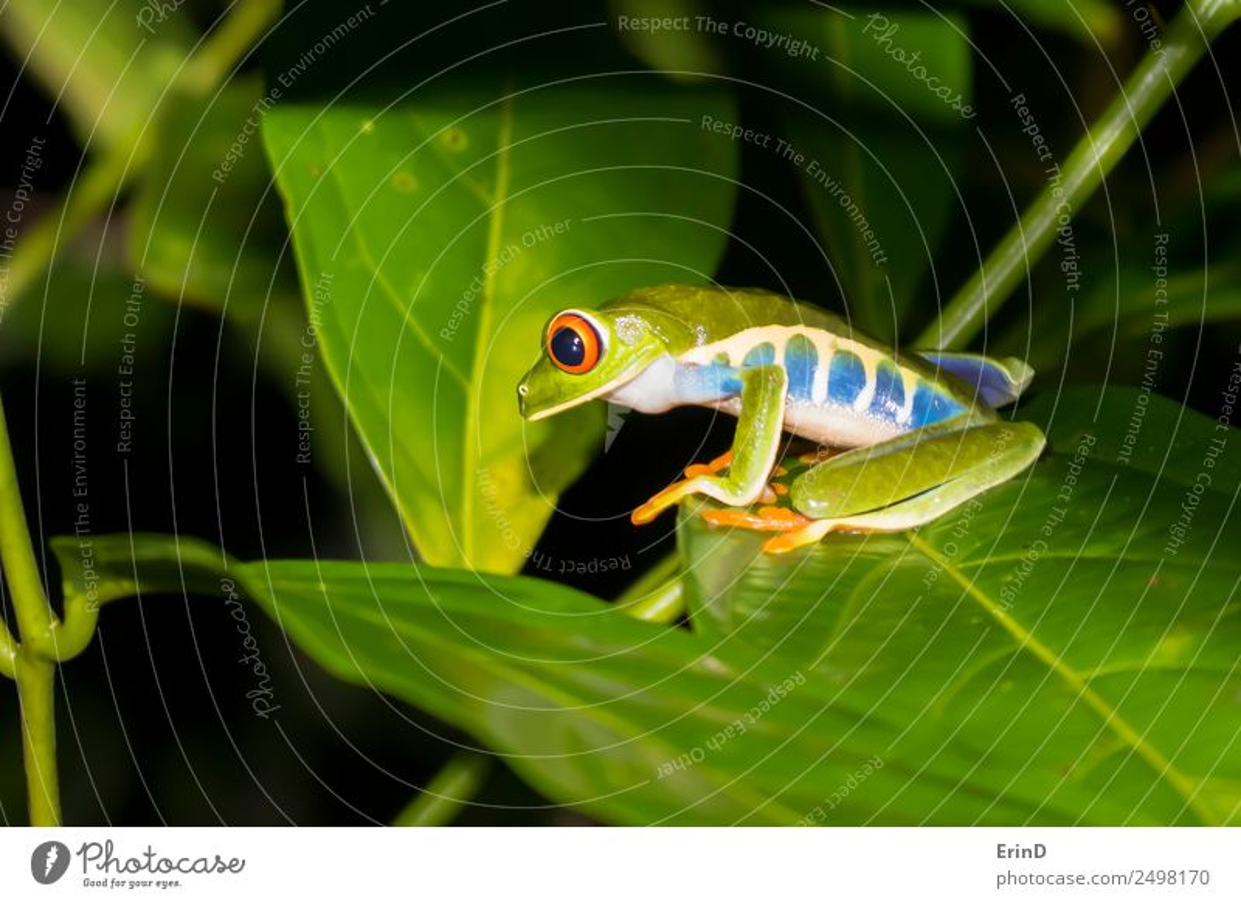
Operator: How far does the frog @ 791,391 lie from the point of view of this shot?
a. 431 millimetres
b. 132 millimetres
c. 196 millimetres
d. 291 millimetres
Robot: c.
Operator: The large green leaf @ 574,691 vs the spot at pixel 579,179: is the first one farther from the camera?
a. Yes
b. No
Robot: b.
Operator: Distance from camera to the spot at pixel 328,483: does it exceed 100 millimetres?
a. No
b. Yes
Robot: b.
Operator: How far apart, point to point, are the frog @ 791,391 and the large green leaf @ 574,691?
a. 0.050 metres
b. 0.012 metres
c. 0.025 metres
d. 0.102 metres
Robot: a.
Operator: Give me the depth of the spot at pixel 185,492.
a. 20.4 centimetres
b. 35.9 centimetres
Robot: a.
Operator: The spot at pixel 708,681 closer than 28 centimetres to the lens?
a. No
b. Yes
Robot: b.
